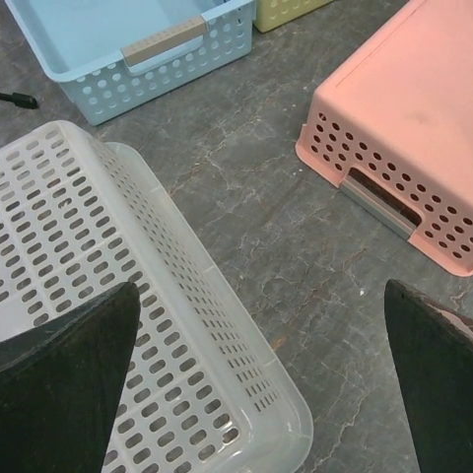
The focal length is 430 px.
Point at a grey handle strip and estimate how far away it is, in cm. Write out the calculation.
Pixel: (183, 32)
Edge pixels: (125, 58), (205, 22)
Size in the image = √((205 − 125)² + (58 − 22)²) = 88 px
True size ≈ 7.7 cm
Distance from the camera = focal length × true size ÷ size in the image = 430 × 7.7 ÷ 88 = 37.6 cm
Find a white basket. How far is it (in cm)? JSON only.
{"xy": [53, 222], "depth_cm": 29.1}
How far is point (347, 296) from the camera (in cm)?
37.3
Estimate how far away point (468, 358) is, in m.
0.087
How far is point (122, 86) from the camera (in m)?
0.405
